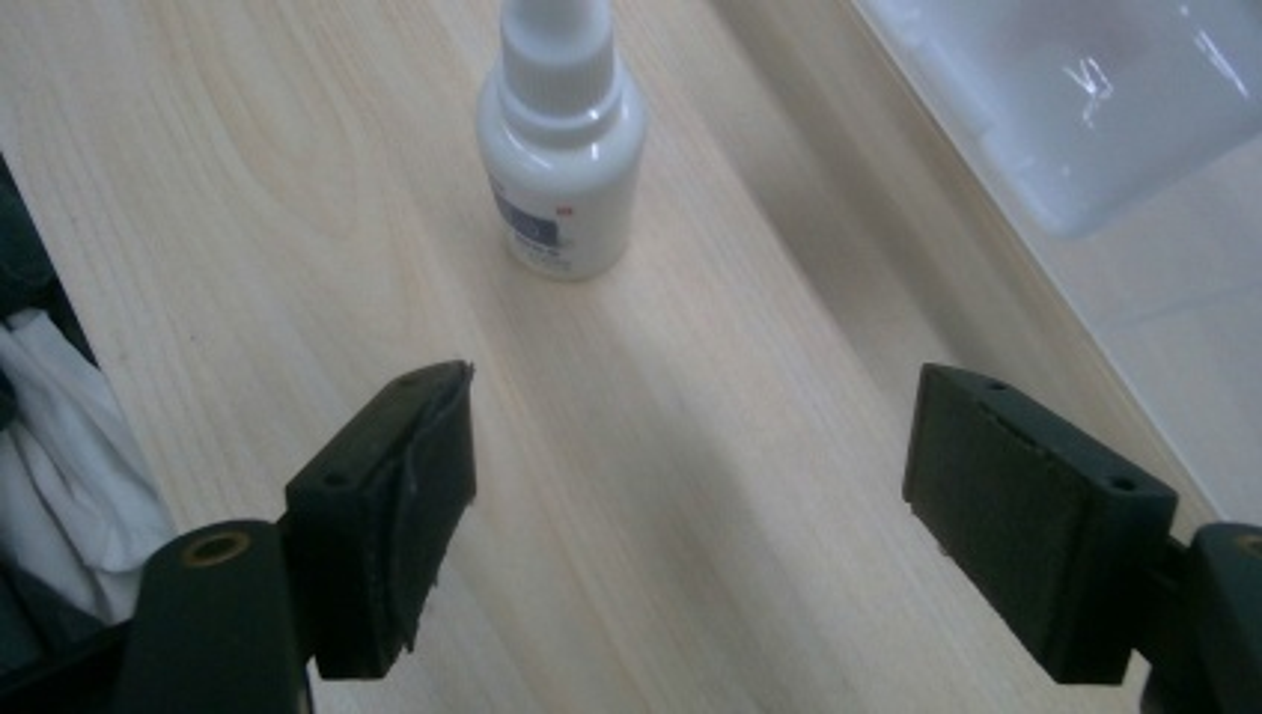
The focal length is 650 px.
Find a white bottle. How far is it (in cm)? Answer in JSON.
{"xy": [558, 102], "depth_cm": 9.6}
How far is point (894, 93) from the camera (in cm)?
17.6
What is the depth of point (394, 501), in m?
0.07
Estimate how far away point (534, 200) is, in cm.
11.5
